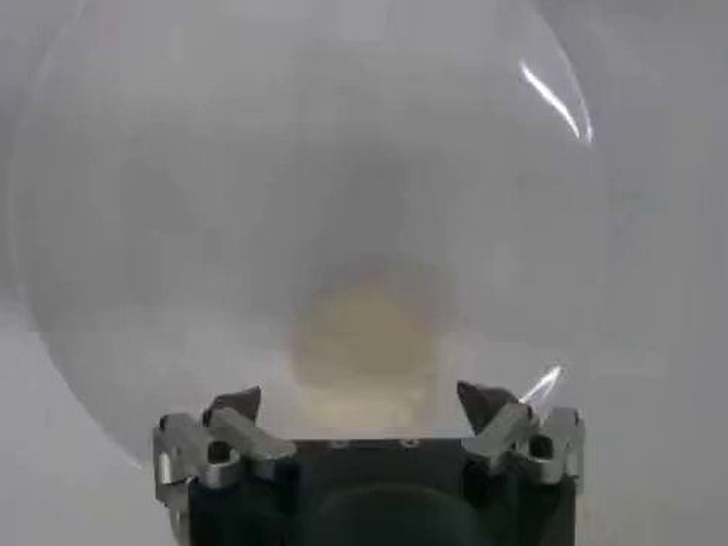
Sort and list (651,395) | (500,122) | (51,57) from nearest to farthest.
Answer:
(51,57) < (500,122) < (651,395)

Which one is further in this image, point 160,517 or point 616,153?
point 616,153

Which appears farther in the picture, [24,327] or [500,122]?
[500,122]

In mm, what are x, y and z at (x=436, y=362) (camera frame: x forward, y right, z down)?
(292, 43, 54)

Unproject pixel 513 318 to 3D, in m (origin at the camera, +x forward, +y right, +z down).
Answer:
(0.304, 0.092, 0.028)

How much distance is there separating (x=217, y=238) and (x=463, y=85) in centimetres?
16.4

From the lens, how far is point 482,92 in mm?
285

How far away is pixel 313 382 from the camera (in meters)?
0.271

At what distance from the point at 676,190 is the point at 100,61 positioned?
0.360 metres

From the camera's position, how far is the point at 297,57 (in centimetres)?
25.6

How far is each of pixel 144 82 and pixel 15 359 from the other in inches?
5.98

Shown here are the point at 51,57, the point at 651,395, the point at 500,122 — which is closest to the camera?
the point at 51,57

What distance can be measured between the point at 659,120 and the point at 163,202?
318 millimetres

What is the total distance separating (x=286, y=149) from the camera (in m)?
0.259

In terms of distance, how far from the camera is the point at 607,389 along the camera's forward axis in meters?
0.328

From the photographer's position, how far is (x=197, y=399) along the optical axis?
254 millimetres

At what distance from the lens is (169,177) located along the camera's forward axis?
24.3cm

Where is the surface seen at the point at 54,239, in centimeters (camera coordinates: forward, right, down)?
(22.9, -15.2, -1.6)

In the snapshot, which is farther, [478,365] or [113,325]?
[478,365]

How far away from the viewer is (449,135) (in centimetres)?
28.4

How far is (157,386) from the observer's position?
24.8 cm

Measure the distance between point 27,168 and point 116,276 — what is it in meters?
0.065

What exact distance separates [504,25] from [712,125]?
176 millimetres
